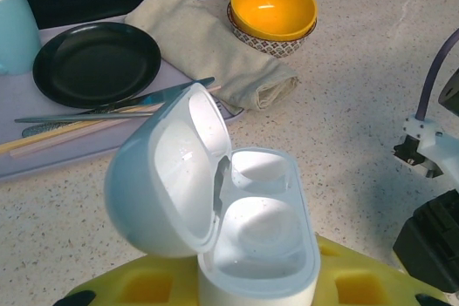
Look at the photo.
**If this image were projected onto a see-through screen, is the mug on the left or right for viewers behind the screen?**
Right.

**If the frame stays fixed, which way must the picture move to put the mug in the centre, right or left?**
Right.

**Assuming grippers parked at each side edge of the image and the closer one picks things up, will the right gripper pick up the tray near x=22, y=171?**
No.

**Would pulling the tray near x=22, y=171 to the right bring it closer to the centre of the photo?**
Yes.

